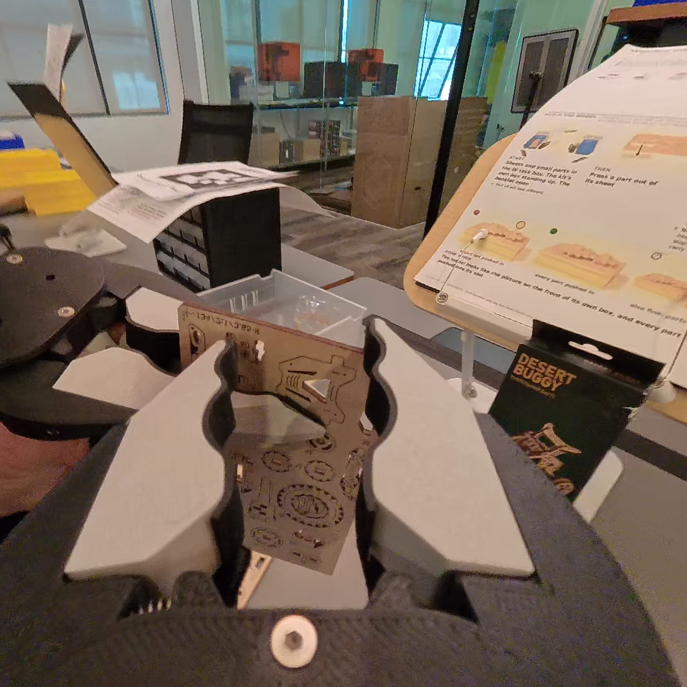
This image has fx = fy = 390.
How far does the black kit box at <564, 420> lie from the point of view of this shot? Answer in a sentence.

The black kit box at <564, 420> is at a depth of 13.7 inches.

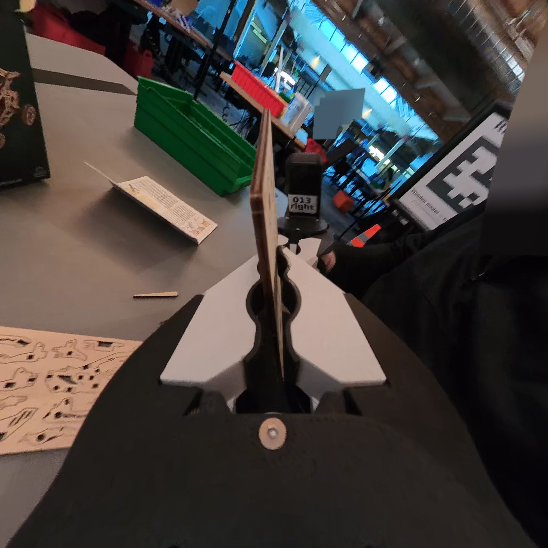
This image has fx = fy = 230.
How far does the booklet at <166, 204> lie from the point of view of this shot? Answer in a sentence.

The booklet at <166, 204> is at a depth of 16.9 inches.

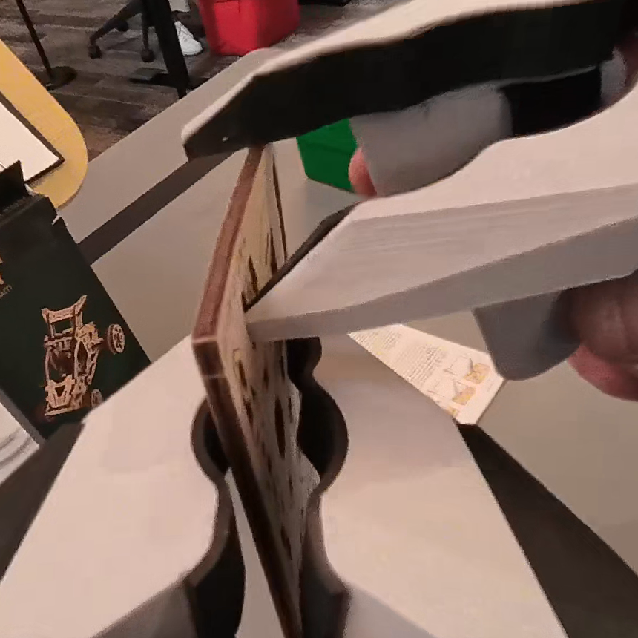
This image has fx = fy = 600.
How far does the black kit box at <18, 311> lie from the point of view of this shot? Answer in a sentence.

The black kit box at <18, 311> is at a depth of 13.9 inches.

